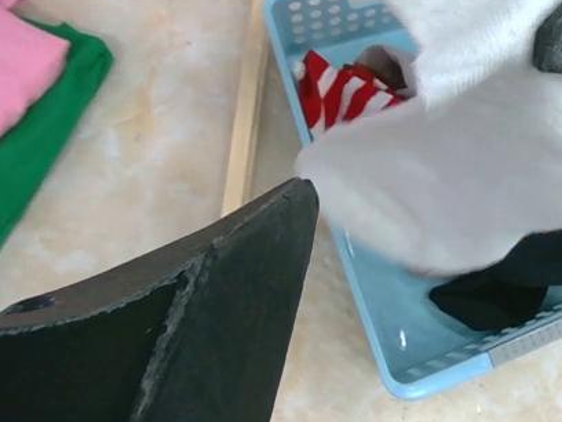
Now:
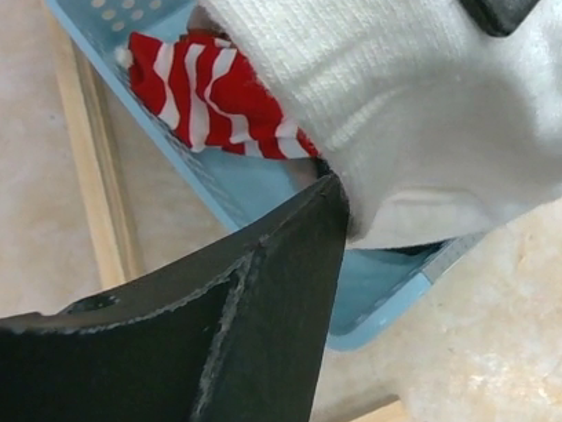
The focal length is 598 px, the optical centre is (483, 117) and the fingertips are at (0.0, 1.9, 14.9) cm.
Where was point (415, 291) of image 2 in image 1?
[476, 368]
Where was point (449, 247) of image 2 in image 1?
[519, 338]
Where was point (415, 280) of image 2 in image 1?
[479, 358]
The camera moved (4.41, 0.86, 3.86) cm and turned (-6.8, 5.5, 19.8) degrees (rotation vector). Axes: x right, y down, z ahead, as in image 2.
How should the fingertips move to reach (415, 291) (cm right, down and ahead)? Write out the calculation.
Same point in image 1: (476, 368)
Lens distortion: small
Without the rotation = (476, 368) rotated by (6.8, -5.5, -19.8) degrees = (491, 287)
Disparity in x = 491 − 415 = 76 px
Pixels from centre = 491 − 483 = 8 px
Depth = (focal length × move right − pixels from centre × move ahead) / disparity = (598 × 4.41 − 8 × 3.86) / 76 = (2637.18 − 30.88) / 76 = 2606.3 / 76 = 34.3 cm
Right of the camera = (x − centre x) × depth / focal length = (415 − 483) × 34.3 / 598 = -3.9 cm
Down from the camera = (y − centre y) × depth / focal length = (291 − 117) × 34.3 / 598 = 10.0 cm
Offset = (right, down, depth) − fingertips = (-3.9, 10.0, 34.3) − (0.0, 1.9, 14.9) = (-3.9, 8.1, 19.4) cm
Between the fingers? no
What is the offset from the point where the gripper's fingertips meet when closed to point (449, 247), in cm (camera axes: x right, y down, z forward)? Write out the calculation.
Same point in image 1: (519, 338)
Lens distortion: small
Without the rotation = (519, 338) rotated by (6.8, -5.5, -19.8) degrees = (520, 246)
Disparity in x = 520 − 449 = 71 px
Pixels from centre = 520 − 483 = 37 px
Depth = (focal length × move right − pixels from centre × move ahead) / disparity = (598 × 4.41 − 37 × 3.86) / 71 = (2637.18 − 142.82) / 71 = 2494.36 / 71 = 35.1 cm
Right of the camera = (x − centre x) × depth / focal length = (449 − 483) × 35.1 / 598 = -2.0 cm
Down from the camera = (y − centre y) × depth / focal length = (247 − 117) × 35.1 / 598 = 7.6 cm
Offset = (right, down, depth) − fingertips = (-2.0, 7.6, 35.1) − (0.0, 1.9, 14.9) = (-2.0, 5.7, 20.2) cm
Between the fingers? no
